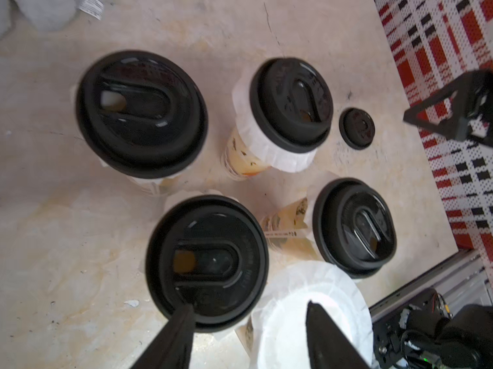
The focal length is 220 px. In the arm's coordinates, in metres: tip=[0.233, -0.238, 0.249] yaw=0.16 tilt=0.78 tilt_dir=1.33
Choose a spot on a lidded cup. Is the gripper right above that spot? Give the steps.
Lidded cup: pixel (207, 262)
Spot straight below the gripper: (219, 293)
Offset right in the picture ≈ -0.008 m
Offset up in the picture ≈ 0.018 m
Picture right, in the arm's axes = (cos(yaw), sin(yaw)) = (cos(0.16), sin(0.16)) = (0.987, 0.159)
Picture up, in the arm's axes = (-sin(yaw), cos(yaw)) = (-0.159, 0.987)
Move = offset right × picture right + offset up × picture up = -0.008 × (0.987, 0.159) + 0.018 × (-0.159, 0.987) = (-0.011, 0.016) m
Target = tip + move = (0.233, -0.238) + (-0.011, 0.016) = (0.222, -0.222) m
Distance to move = √((-0.011)² + 0.016²) = 0.019 m
Lined up (within 0.02 m)? 0.019 < 0.02, so yes
